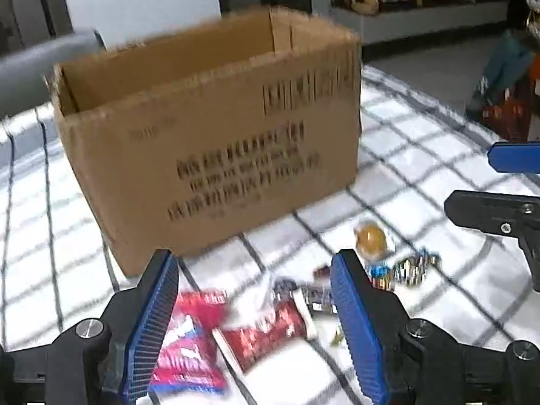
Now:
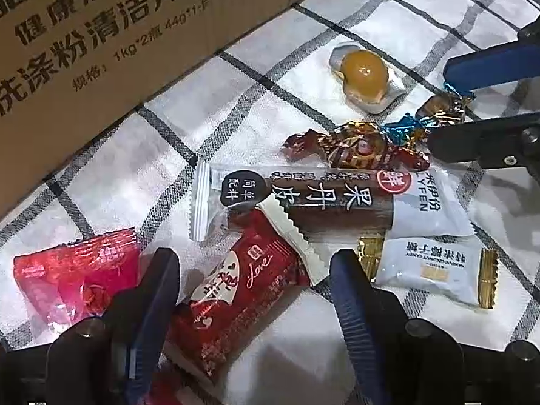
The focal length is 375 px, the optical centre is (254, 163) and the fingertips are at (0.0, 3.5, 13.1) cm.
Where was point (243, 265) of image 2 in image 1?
[276, 317]
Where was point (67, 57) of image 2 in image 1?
[210, 201]
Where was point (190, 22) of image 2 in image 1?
[277, 195]
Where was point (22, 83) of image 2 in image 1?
[185, 209]
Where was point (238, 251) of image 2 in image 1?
[275, 312]
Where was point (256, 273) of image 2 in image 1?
[282, 323]
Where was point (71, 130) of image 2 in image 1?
[201, 238]
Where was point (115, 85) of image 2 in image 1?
[230, 221]
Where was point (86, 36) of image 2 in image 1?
[222, 193]
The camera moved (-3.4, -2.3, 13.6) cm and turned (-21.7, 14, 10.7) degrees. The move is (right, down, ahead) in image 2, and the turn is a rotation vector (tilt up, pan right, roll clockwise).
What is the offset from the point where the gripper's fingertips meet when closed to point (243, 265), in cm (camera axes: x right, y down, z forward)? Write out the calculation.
Match in image 1: (276, 317)
Lens distortion: too large to triangulate
Estimated depth ~ 11.9 cm
Right of the camera = (x - centre x) * depth / focal length = (243 - 254) * 11.9 / 375 = -0.3 cm
Down from the camera = (y - centre y) * depth / focal length = (265 - 163) * 11.9 / 375 = 3.2 cm
From the fingertips = (right, down, depth) - fingertips = (-0.3, 3.2, 11.9) - (0.0, 3.5, 13.1) = (-0.3, -0.3, -1.2) cm
Would closing now pinch that exact spot? yes
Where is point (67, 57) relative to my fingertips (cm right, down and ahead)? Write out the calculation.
Match in image 1: (210, 201)
Lens distortion: too large to triangulate
Estimated depth ~ 12.7 cm
Right of the camera ~ -7.2 cm
Down from the camera ~ -4.1 cm
From the fingertips = (right, down, depth) - fingertips = (-7.2, -4.1, 12.7) - (0.0, 3.5, 13.1) = (-7.2, -7.6, -0.4) cm
Would closing now pinch that exact spot? no
